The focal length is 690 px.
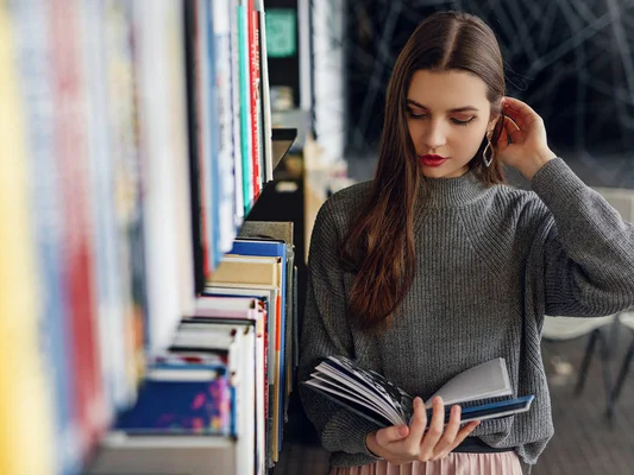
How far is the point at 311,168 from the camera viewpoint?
2.46 metres

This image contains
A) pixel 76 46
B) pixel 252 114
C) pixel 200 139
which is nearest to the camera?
pixel 76 46

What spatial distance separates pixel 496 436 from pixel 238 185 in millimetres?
709

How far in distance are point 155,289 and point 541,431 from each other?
3.03ft

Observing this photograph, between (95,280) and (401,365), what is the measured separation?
88cm

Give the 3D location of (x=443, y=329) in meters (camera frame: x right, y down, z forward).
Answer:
(0.20, 0.15, 1.11)

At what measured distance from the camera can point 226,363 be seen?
1.72 feet

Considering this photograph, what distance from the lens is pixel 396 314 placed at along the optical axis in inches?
43.5

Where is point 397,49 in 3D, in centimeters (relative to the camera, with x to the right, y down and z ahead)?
(56, -131, 477)

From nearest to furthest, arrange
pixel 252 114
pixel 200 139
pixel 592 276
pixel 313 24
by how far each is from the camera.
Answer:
pixel 200 139, pixel 252 114, pixel 592 276, pixel 313 24

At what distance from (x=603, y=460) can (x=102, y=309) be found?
2.51m

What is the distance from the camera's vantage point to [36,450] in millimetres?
251

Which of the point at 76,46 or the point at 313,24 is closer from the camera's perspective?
the point at 76,46

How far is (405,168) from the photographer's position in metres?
1.09

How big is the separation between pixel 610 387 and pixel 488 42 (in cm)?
225

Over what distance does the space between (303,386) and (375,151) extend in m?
3.87

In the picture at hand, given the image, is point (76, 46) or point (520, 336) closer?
point (76, 46)

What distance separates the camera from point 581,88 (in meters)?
4.84

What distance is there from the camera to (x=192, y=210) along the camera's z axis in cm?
44

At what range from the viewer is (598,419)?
8.83 ft

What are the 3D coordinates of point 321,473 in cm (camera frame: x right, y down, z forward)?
(2, 81, 236)

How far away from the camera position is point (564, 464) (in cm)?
240

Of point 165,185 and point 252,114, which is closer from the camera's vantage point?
point 165,185
